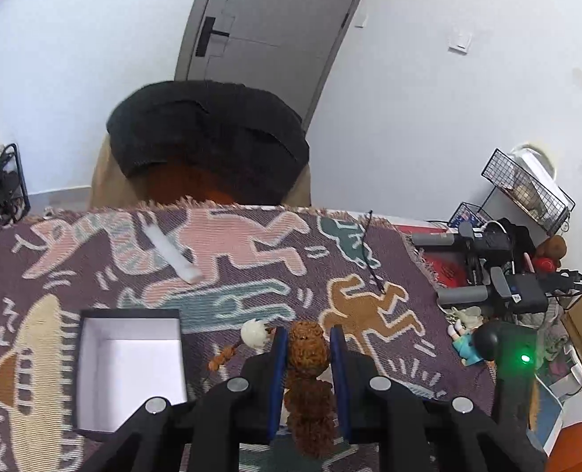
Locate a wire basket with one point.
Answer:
(528,189)

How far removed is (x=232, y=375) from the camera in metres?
0.252

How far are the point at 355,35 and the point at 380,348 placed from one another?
1.621 metres

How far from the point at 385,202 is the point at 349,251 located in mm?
768

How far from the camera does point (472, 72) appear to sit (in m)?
0.686

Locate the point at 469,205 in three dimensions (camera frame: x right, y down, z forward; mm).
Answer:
(530, -105, 688)

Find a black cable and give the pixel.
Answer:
(365,242)

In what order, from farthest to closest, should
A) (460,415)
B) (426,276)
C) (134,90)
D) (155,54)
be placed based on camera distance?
(134,90) → (155,54) → (426,276) → (460,415)

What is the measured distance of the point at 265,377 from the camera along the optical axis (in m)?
0.083

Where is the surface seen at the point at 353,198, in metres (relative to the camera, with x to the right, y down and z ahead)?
(0.314, -0.191, 1.352)

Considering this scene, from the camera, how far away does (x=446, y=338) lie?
0.371 metres

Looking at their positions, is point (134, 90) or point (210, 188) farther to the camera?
point (134, 90)

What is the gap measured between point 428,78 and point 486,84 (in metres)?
0.273

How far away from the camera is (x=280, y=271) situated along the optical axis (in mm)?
389

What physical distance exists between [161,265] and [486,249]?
0.560m

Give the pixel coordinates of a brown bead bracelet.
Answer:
(307, 361)

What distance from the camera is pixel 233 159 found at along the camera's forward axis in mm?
573

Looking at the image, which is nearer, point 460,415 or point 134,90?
point 460,415

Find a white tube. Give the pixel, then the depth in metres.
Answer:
[173, 254], 0.345 metres

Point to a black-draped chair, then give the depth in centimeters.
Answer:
[207, 144], 55.0 centimeters

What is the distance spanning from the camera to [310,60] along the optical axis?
1399mm

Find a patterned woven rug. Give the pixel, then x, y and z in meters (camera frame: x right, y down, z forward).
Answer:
(229, 265), at (-0.085, 0.039, 0.370)

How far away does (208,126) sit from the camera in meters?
0.535
